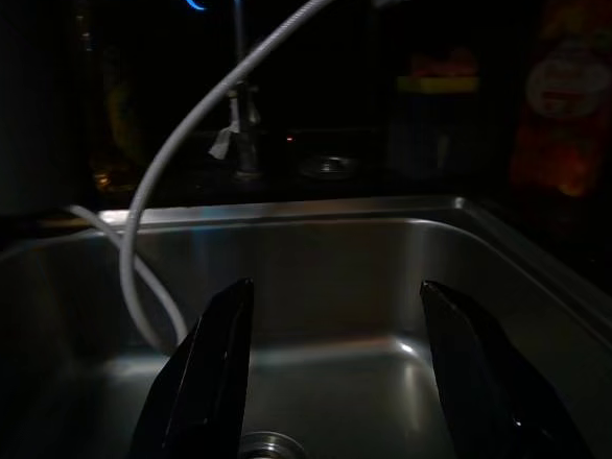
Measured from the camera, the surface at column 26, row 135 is 39.7 cm away.
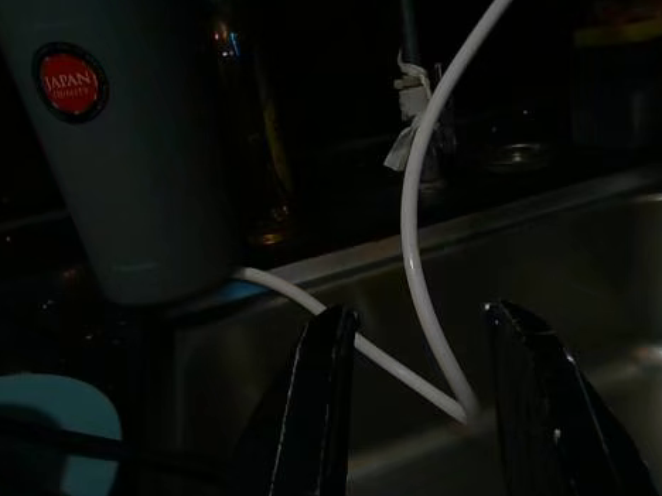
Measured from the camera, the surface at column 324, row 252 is 47.9 cm away.
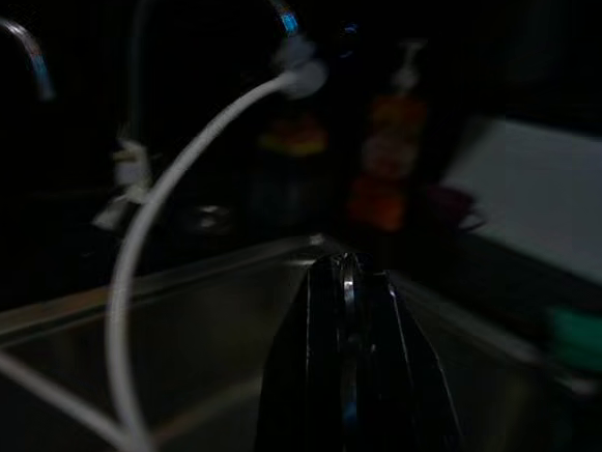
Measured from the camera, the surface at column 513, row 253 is 65.1 cm away.
